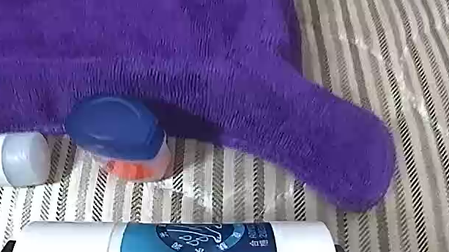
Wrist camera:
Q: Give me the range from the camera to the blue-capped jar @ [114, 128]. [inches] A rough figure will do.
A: around 6 inches
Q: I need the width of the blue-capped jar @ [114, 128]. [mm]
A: around 25 millimetres
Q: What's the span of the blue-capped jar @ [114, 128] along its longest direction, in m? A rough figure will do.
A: around 0.04 metres
